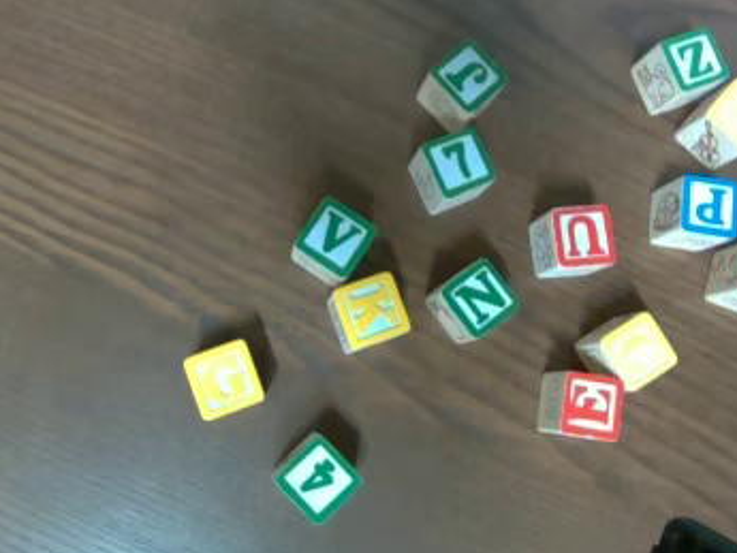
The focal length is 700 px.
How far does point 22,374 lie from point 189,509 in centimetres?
10.5

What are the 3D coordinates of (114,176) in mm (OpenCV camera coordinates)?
(-131, -52, 350)

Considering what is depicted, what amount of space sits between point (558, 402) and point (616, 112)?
0.169 metres

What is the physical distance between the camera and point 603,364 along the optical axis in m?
0.350

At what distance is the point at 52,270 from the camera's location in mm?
337

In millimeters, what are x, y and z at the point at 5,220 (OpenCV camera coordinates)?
(-183, -28, 337)

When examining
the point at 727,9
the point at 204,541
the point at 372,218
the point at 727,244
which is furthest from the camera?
the point at 727,9

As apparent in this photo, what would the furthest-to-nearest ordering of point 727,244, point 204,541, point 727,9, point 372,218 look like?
point 727,9, point 727,244, point 372,218, point 204,541

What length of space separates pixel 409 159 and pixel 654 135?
140mm

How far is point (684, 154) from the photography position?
40.3 cm

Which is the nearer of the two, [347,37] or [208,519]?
[208,519]

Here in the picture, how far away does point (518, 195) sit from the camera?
383 millimetres

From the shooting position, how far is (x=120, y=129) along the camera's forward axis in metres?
0.355

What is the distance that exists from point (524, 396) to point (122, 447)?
0.205 metres

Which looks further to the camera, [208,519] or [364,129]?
[364,129]

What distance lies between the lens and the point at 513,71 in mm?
396

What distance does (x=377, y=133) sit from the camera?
0.377m

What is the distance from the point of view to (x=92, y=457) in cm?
32.4

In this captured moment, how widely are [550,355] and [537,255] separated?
0.173 ft

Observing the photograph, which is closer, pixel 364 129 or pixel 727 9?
pixel 364 129

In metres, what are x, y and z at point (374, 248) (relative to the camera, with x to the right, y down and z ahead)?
(0.003, -0.014, 0.365)

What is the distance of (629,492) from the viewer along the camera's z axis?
1.193ft
